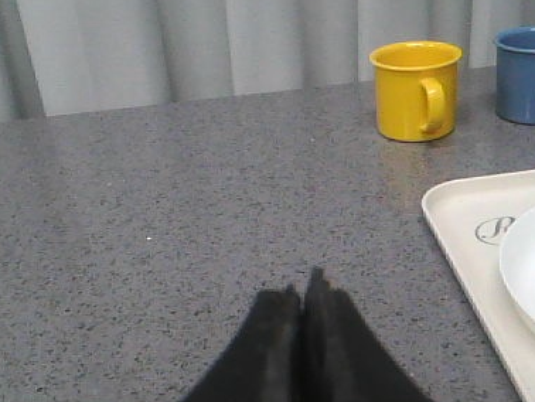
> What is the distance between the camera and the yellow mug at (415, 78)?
Maybe 55.3 cm.
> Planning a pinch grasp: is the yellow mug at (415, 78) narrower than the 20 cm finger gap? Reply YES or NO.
YES
